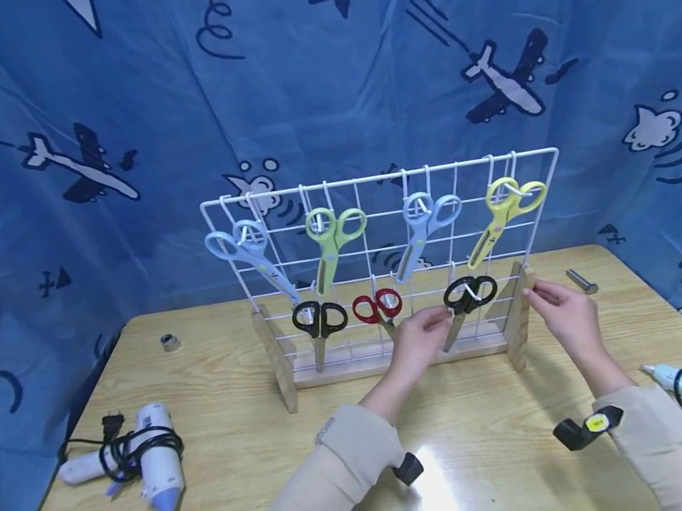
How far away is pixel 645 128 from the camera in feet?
1.629

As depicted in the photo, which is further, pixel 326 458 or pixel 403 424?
pixel 403 424

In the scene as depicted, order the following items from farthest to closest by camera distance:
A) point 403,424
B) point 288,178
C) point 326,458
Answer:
1. point 288,178
2. point 403,424
3. point 326,458

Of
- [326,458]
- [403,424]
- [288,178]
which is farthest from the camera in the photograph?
[288,178]

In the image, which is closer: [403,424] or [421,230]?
[421,230]

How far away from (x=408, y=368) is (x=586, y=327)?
207 mm

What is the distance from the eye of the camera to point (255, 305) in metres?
0.457

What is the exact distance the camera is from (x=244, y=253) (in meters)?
0.375

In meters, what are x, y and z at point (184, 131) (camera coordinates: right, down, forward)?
(-0.206, -0.182, 0.489)

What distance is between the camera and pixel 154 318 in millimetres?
745

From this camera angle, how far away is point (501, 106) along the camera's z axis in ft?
1.698

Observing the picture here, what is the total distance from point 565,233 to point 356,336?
472mm

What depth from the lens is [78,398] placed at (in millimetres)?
601

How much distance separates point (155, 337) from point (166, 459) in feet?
0.942

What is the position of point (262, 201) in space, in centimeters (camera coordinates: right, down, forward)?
(-12.6, -9.6, 58.6)

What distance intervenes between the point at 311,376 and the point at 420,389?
170mm

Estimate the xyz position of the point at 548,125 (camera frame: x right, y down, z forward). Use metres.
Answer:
(0.321, -0.223, 0.533)

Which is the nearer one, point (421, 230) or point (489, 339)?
point (421, 230)

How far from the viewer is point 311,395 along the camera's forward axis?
0.561 m

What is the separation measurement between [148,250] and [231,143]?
271 mm

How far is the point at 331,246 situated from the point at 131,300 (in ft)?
1.731

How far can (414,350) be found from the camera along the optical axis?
1.368 feet

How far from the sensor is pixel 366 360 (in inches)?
21.99
